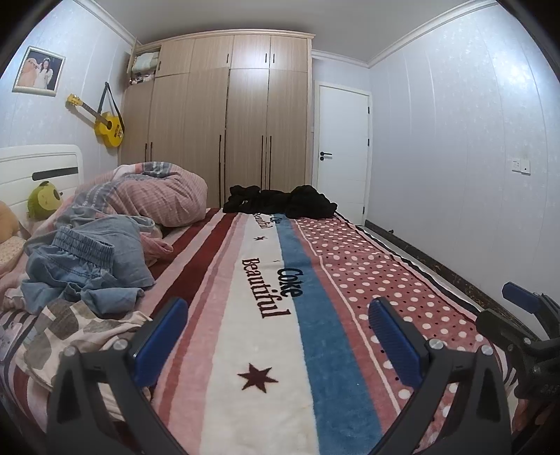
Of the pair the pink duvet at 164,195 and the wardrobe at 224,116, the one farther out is the wardrobe.
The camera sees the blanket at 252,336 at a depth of 0.33 metres.
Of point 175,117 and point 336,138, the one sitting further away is point 336,138.
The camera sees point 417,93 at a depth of 1.53 metres.
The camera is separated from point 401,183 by 2.12 metres.
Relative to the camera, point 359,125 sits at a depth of 2.58 metres.
